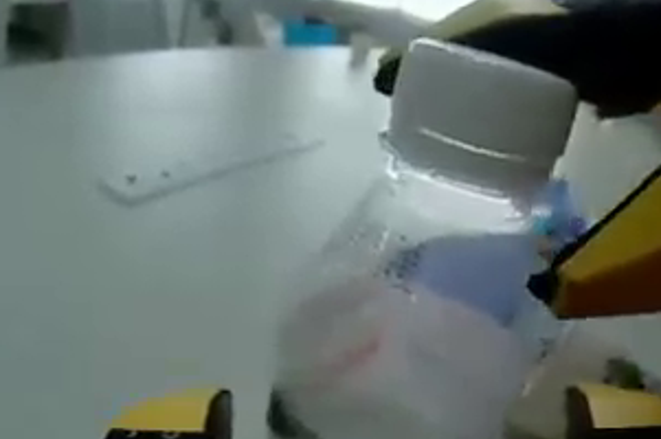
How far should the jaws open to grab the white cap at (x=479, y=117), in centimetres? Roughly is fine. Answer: 2 cm
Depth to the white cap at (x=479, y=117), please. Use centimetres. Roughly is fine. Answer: 7 cm
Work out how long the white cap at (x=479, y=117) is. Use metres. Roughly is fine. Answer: 0.03 m
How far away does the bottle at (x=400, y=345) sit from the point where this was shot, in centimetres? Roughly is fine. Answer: 8 cm
